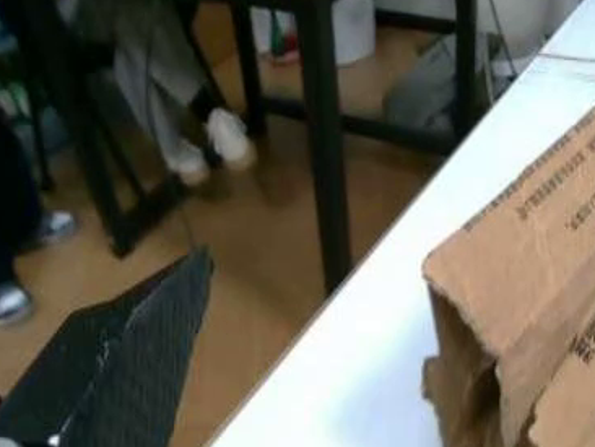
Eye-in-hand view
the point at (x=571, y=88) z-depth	38 cm
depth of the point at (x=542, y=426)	15 cm
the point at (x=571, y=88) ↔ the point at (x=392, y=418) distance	28 cm
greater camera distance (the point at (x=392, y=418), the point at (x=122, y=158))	the point at (x=122, y=158)
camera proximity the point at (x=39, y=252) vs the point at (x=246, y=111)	the point at (x=39, y=252)
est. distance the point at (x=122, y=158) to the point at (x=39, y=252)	36 cm
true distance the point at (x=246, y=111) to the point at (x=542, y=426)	209 cm
